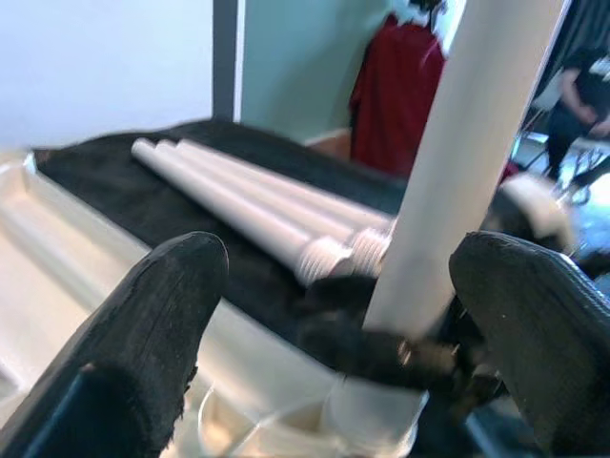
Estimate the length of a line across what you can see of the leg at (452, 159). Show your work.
Actual span ≈ 3.3 cm
Opposite edges: (419, 147), (499, 176)
Span in the image = √((499 − 419)² + (176 − 147)²) = 85 px
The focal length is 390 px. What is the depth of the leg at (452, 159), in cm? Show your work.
Distance = focal length × actual span / span in the image = 390 × 3.3 / 85 = 15.1 cm
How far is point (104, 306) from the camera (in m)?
0.065
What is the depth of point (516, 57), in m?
0.130
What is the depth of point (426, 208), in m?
0.157
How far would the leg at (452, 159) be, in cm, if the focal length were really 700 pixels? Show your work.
Distance = focal length × actual span / span in the image = 700 × 3.3 / 85 = 27.2 cm
